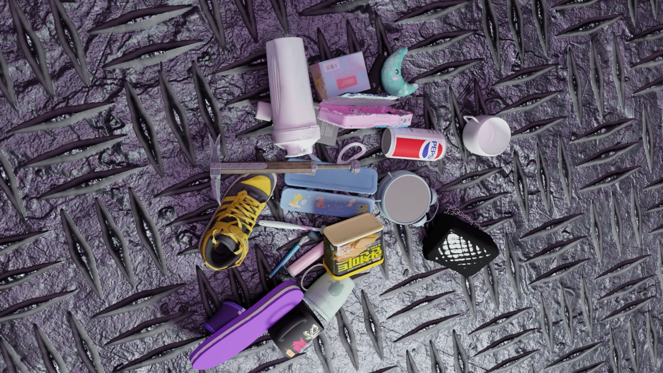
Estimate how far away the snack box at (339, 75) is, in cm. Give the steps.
Edge pixels: (314, 84), (366, 69)
Real span: about 11.3 cm
Span in pixels = sqrt((366 - 314)^2 + (84 - 69)^2) = 54 px
Focal length: about 480 px
Depth = focal length * real span / span in pixels = 480 * 11.3 / 54 = 100.4 cm
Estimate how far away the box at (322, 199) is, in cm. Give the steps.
Edge pixels: (281, 192), (375, 192)
Real span: about 20.4 cm
Span in pixels = 375 - 281 = 94 px
Depth = focal length * real span / span in pixels = 480 * 20.4 / 94 = 104.2 cm
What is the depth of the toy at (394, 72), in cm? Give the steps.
Edge pixels: (393, 52), (405, 96)
Real span: about 9.9 cm
Span in pixels = sqrt((405 - 393)^2 + (96 - 52)^2) = 46 px
Depth = focal length * real span / span in pixels = 480 * 9.9 / 46 = 103.3 cm
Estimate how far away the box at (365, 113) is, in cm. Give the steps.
Edge pixels: (318, 114), (412, 114)
Real span: about 19.0 cm
Span in pixels = 412 - 318 = 94 px
Depth = focal length * real span / span in pixels = 480 * 19.0 / 94 = 97.0 cm
